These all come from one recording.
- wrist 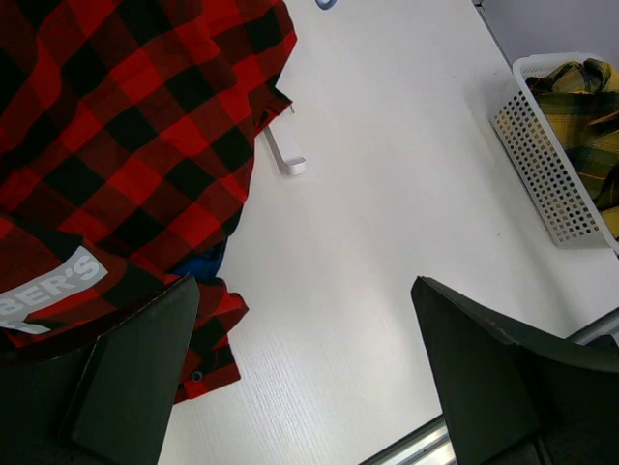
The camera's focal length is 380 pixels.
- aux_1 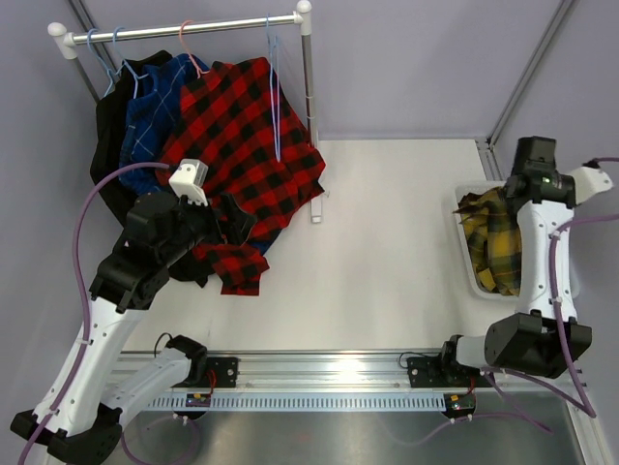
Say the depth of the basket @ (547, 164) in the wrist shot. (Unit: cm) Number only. 59.6
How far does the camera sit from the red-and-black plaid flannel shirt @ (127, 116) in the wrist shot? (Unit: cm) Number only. 39.1
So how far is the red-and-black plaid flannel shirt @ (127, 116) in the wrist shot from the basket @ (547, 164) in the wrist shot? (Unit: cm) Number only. 60.5
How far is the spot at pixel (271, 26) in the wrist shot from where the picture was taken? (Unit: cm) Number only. 43.4
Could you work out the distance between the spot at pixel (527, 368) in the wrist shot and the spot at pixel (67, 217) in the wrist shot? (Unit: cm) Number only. 41.4
